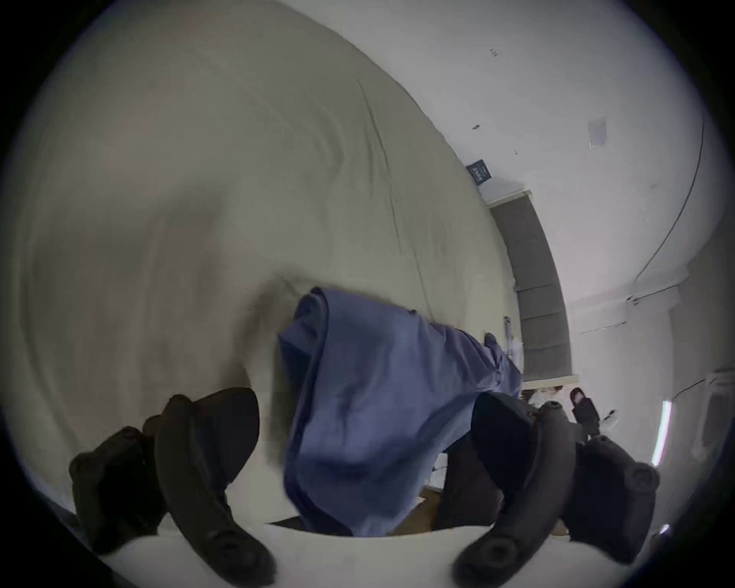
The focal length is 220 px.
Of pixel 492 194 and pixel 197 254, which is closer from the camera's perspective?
pixel 197 254

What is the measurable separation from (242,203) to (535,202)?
1.86m

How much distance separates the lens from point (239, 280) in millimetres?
112

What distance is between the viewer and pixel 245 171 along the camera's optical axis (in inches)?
4.75

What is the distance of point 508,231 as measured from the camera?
1.13 m

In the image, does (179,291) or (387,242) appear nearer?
(179,291)

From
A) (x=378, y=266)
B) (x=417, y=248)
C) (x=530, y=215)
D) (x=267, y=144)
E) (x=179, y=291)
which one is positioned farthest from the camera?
(x=530, y=215)

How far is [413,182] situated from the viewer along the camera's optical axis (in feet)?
1.07

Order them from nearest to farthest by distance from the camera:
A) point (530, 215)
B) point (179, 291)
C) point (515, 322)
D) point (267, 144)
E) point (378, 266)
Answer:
point (179, 291) → point (267, 144) → point (378, 266) → point (515, 322) → point (530, 215)

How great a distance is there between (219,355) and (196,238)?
0.07 m

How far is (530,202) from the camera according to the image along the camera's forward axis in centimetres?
106.5

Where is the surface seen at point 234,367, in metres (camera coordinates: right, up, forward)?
(-0.073, -0.040, 0.100)

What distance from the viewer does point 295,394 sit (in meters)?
0.12

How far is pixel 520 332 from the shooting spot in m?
0.93

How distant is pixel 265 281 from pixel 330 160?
142 mm

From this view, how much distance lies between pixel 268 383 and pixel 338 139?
246 millimetres

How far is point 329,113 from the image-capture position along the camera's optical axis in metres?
0.20

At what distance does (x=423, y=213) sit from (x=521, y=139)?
45.73 inches

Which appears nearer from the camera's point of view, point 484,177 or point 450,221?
point 450,221

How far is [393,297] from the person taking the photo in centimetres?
21.5

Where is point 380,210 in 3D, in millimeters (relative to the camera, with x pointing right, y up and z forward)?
(14, 95, 231)

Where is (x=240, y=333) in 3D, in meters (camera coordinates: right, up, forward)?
(-0.071, -0.022, 0.107)

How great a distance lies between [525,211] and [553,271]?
1.472 ft
